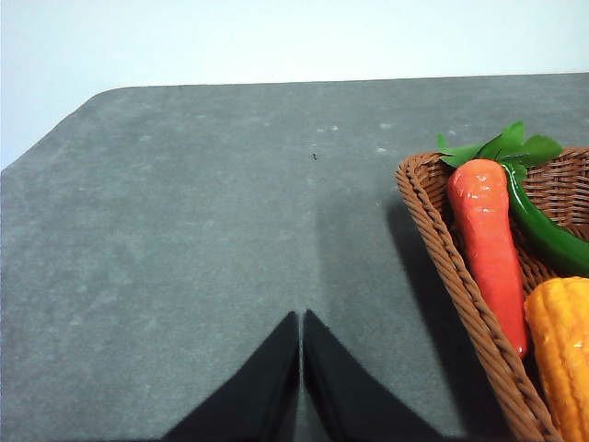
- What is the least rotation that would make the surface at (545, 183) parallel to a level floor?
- 78 degrees
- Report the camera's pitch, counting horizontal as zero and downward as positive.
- 34 degrees
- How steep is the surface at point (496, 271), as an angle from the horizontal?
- 20 degrees
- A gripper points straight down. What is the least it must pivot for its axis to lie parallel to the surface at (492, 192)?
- 57 degrees
